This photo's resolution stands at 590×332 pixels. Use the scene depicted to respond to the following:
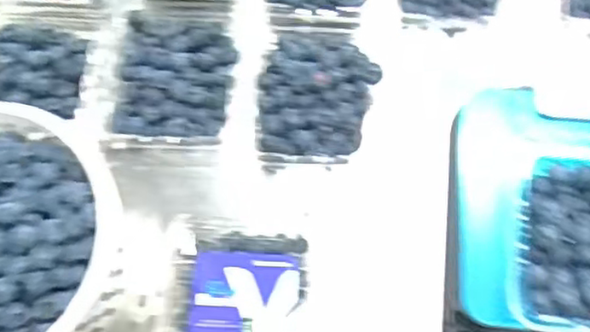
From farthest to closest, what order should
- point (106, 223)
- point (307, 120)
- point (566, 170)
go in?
1. point (307, 120)
2. point (566, 170)
3. point (106, 223)

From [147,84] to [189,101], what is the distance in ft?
0.120

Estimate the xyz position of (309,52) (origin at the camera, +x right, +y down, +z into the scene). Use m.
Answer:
(0.012, -0.094, 0.559)

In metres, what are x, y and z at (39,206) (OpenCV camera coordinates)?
(-0.167, 0.026, 0.442)

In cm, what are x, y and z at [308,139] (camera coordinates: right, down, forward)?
(1.0, -2.1, 53.2)

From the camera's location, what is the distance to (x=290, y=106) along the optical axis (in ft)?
1.775

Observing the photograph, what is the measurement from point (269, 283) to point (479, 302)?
0.145 meters

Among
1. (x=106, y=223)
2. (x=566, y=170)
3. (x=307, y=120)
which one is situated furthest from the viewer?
(x=307, y=120)

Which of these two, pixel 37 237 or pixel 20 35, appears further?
pixel 20 35

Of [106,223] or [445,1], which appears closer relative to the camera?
[106,223]

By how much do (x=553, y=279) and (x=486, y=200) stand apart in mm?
71

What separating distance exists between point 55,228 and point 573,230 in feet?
1.116

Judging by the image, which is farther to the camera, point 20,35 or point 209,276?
point 20,35

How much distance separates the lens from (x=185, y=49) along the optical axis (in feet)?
1.799

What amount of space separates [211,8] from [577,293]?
14.62 inches

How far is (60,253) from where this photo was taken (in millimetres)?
430

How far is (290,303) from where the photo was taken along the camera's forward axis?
47.9cm

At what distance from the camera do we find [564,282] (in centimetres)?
45.1

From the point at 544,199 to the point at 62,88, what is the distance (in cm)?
38.1

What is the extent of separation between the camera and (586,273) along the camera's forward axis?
456 millimetres

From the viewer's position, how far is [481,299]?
468mm

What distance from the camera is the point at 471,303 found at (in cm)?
47.0

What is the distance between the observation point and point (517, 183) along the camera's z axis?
0.479 metres
